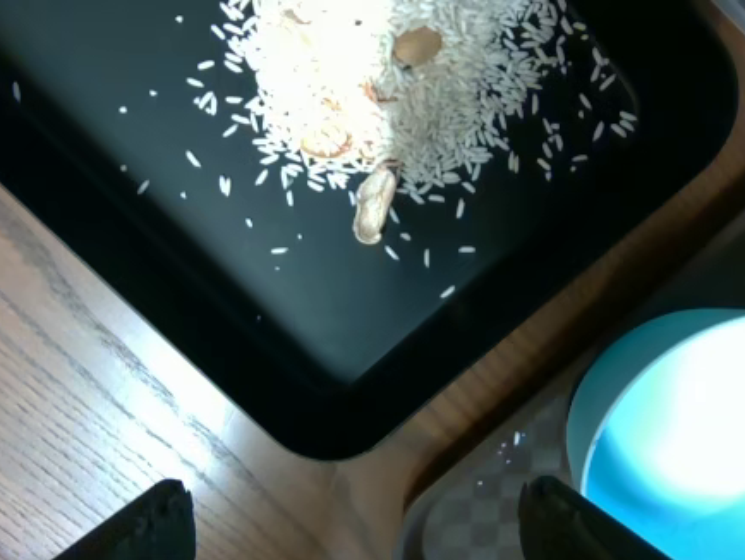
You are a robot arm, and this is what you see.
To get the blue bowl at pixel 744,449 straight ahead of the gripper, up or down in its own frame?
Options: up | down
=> down
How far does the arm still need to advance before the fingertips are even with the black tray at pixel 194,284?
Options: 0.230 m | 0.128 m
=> 0.128 m
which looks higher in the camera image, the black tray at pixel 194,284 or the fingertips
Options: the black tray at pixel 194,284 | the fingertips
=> the black tray at pixel 194,284
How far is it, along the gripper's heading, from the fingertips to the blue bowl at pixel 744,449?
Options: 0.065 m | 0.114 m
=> 0.114 m
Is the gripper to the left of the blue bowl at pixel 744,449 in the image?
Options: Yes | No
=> Yes
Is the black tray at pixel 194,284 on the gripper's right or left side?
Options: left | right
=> left
